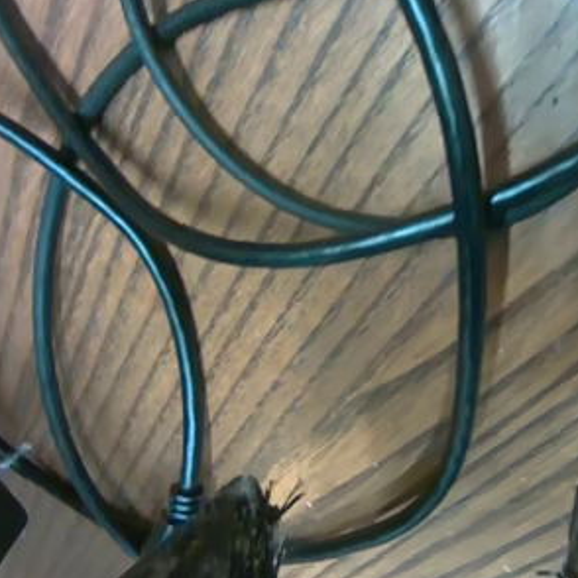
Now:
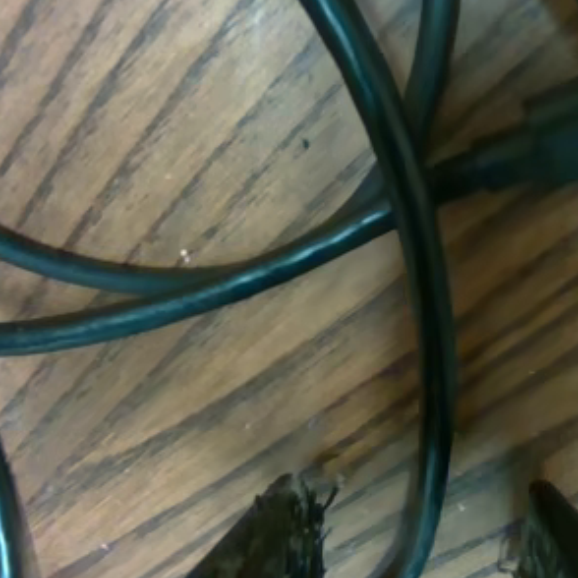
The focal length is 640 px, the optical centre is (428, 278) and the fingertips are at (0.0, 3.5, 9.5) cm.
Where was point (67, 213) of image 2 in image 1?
[359, 179]
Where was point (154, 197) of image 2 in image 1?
[428, 159]
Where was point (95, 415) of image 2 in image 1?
[372, 349]
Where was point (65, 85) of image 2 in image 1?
[362, 78]
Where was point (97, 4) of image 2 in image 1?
[389, 12]
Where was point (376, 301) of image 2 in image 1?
out of view
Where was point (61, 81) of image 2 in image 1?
[359, 75]
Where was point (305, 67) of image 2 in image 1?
[554, 39]
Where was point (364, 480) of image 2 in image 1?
out of view
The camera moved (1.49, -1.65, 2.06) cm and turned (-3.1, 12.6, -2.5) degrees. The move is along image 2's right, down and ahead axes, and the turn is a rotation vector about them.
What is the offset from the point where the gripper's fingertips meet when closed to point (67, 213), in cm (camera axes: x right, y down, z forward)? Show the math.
In image 1: (359, 179)
Lens distortion: small
Corrected for the turn = (359, 179) rotated by (3.1, -12.6, 2.5) degrees = (215, 131)
Disparity in x = 215 - 67 = 148 px
Pixels from centre = 215 - 428 = -213 px
Depth = (focal length · move right - pixels from centre · move ahead) / disparity = (640 · 1.49 - (-213) · 2.06) / 148 = (953.6 - (-438.78)) / 148 = 1392.38 / 148 = 9.4 cm
Right of the camera = (x - centre x) · depth / focal length = (67 - 428) · 9.4 / 640 = -5.3 cm
Down from the camera = (y - centre y) · depth / focal length = (213 - 278) · 9.4 / 640 = -1.0 cm
From the fingertips = (right, down, depth) - fingertips = (-5.3, -1.0, 9.4) - (0.0, 3.5, 9.5) = (-5.3, -4.5, -0.1) cm
Between the fingers? no
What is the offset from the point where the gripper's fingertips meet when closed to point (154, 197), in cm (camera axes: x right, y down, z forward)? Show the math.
In image 1: (428, 159)
Lens distortion: small
Corrected for the turn = (428, 159) rotated by (3.1, -12.6, 2.5) degrees = (290, 116)
Disparity in x = 290 - 154 = 136 px
Pixels from centre = 290 - 428 = -138 px
Depth = (focal length · move right - pixels from centre · move ahead) / disparity = (640 · 1.49 - (-138) · 2.06) / 136 = (953.6 - (-284.28)) / 136 = 1237.88 / 136 = 9.1 cm
Right of the camera = (x - centre x) · depth / focal length = (154 - 428) · 9.1 / 640 = -3.9 cm
Down from the camera = (y - centre y) · depth / focal length = (197 - 278) · 9.1 / 640 = -1.2 cm
From the fingertips = (right, down, depth) - fingertips = (-3.9, -1.2, 9.1) - (0.0, 3.5, 9.5) = (-3.9, -4.7, -0.4) cm
Between the fingers? no
